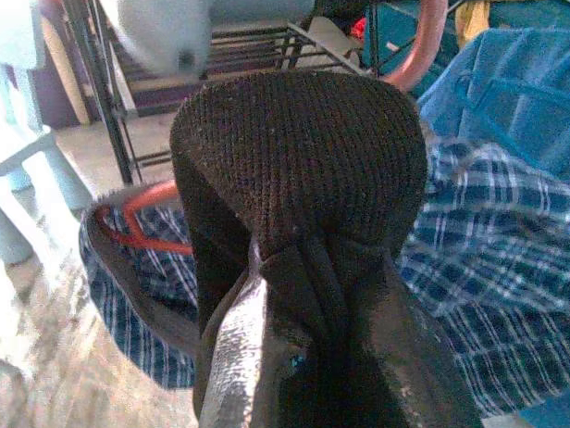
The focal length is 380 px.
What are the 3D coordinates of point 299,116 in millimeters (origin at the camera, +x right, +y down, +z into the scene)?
(3, -19, 71)

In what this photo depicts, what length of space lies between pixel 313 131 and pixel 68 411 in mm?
866

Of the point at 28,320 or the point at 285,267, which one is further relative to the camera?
the point at 28,320

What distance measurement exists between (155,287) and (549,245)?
25.6 cm

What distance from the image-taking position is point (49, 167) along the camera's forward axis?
0.996 metres

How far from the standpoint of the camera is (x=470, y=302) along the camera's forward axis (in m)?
0.256

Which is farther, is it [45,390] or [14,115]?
[14,115]

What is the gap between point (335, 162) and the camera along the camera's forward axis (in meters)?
0.066

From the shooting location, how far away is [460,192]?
0.611 ft

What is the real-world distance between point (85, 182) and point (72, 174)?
0.135 meters

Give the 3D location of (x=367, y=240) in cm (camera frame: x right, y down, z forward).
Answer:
(1.5, 0.5, 6.8)

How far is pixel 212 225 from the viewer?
0.098 meters

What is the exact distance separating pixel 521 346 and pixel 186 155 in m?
0.281

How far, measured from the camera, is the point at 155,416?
71.8 cm

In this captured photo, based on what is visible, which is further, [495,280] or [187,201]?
[495,280]

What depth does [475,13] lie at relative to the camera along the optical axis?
0.718 metres

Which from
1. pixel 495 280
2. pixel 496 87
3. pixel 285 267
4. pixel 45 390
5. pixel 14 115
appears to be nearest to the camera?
pixel 285 267

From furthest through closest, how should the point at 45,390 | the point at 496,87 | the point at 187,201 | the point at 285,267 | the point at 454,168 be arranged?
the point at 45,390 > the point at 496,87 > the point at 454,168 > the point at 187,201 > the point at 285,267

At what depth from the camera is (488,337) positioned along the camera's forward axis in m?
0.266

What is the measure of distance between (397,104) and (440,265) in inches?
7.39

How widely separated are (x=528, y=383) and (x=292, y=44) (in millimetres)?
960

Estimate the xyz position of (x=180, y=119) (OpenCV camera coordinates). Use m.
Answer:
(-0.022, -0.020, 0.081)

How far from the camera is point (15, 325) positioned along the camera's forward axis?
2.733 ft
